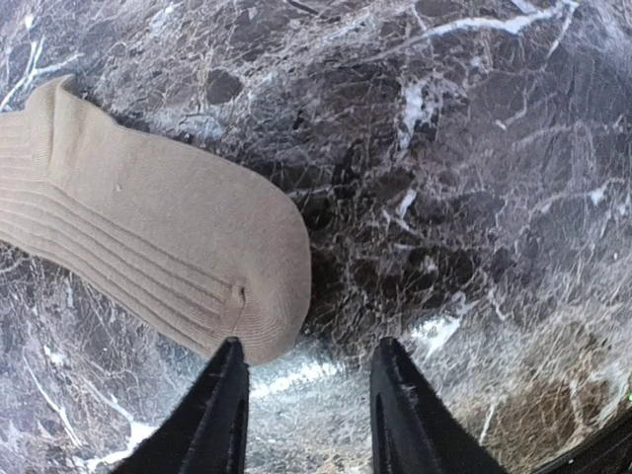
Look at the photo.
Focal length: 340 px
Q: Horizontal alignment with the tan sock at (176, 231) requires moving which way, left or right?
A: Left
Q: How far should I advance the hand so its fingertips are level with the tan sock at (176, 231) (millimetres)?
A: Approximately 56 mm
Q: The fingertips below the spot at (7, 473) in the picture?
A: No
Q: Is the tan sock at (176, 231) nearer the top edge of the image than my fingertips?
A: Yes
